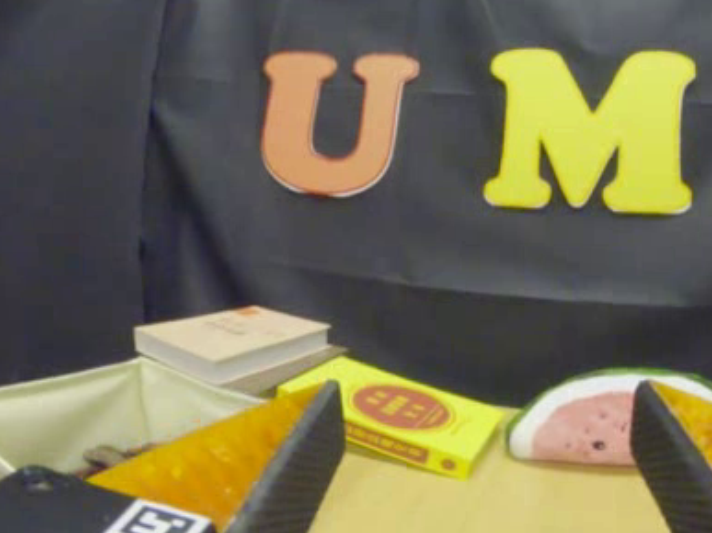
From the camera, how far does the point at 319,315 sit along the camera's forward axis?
46.54 inches

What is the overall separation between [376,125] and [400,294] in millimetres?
367

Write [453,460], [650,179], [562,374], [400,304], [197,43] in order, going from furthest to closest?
1. [197,43]
2. [400,304]
3. [562,374]
4. [650,179]
5. [453,460]

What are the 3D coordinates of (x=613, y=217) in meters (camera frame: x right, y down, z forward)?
(0.423, -0.083, 0.916)

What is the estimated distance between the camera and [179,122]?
125.6cm

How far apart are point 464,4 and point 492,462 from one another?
35.35 inches

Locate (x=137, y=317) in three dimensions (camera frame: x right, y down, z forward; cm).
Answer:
(-52.8, 16.5, 135.4)

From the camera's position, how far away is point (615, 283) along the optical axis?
92.3 centimetres

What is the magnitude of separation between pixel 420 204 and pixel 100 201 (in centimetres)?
71.9

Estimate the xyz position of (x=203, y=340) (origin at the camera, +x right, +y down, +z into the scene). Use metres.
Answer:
(-0.232, 0.136, 0.869)

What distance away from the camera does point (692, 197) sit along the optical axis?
0.850m

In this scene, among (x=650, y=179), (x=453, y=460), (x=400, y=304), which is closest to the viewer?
(x=453, y=460)

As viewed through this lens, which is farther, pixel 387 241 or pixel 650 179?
pixel 387 241

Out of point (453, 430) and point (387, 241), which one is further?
point (387, 241)

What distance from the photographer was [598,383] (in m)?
0.678

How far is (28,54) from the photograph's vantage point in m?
1.019

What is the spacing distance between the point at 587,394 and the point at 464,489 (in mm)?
202

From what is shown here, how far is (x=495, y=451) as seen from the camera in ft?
2.475

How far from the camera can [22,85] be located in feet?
3.376

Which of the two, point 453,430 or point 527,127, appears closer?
point 453,430

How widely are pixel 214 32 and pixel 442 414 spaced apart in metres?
1.024

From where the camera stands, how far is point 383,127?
1.093 metres

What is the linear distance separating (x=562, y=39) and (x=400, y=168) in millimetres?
401
